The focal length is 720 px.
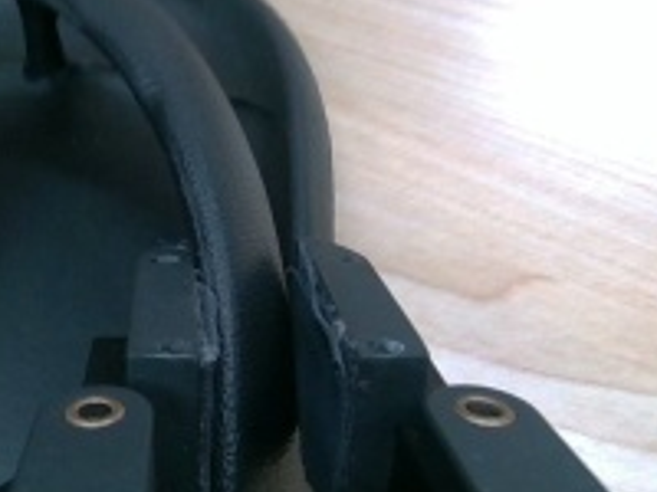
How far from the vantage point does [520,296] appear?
18.2cm

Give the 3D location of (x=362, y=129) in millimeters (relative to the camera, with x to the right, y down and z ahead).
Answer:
(8, -32, 203)

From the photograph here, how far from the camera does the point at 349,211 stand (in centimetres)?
18.9

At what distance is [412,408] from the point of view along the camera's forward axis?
75mm

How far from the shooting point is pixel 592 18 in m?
0.230

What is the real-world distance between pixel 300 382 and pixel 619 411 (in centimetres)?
10.7

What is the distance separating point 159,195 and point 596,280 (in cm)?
10.7

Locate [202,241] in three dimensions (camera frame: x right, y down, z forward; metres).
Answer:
(-0.016, -0.001, 0.091)

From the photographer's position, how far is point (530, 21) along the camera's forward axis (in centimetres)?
22.7

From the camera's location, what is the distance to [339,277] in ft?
0.300

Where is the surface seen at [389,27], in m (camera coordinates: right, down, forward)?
(0.017, -0.065, 0.222)

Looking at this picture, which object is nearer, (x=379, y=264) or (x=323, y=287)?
(x=323, y=287)

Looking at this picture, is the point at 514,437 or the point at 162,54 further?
the point at 162,54

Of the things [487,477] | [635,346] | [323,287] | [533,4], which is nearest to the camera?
[487,477]

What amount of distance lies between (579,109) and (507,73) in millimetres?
22

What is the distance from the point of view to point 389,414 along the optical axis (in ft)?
0.247

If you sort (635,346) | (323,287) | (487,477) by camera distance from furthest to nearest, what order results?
(635,346) → (323,287) → (487,477)

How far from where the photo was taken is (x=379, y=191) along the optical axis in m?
0.193

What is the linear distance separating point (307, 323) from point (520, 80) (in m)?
0.150

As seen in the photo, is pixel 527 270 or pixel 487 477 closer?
pixel 487 477

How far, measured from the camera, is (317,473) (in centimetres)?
8.2

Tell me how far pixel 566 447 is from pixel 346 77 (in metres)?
0.159

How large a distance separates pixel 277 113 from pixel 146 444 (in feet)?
0.416
